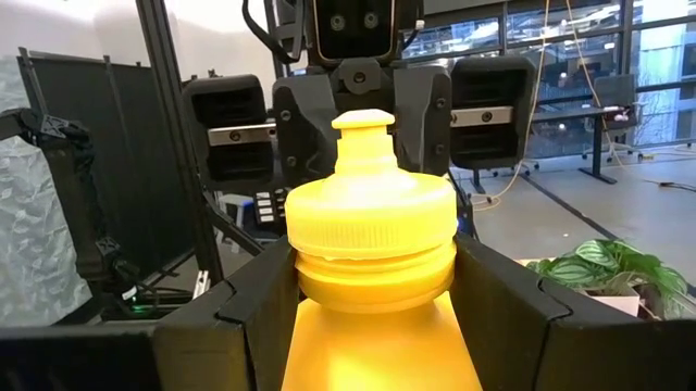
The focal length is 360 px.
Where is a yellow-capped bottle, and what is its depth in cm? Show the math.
Pixel: (377, 341)
Edges: (297, 250), (455, 250)
Size in the image = 455 − 297 = 158 px
True size ≈ 3.9 cm
Distance from the camera = focal length × true size ÷ size in the image = 360 × 3.9 ÷ 158 = 8.9 cm
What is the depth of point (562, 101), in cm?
408.4
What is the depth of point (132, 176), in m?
2.810
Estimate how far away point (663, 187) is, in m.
3.468
